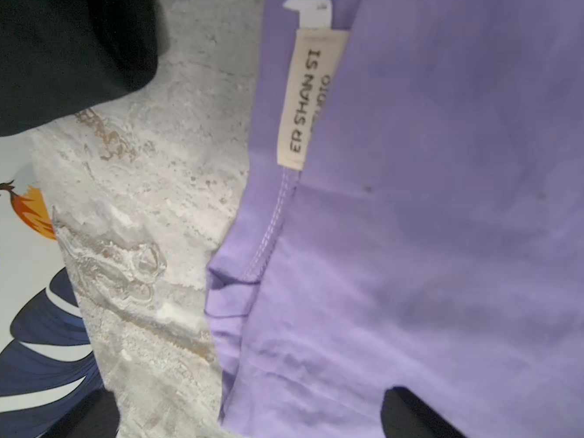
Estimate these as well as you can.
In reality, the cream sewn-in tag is 1.4 cm wide.
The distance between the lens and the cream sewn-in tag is 9.2 cm.
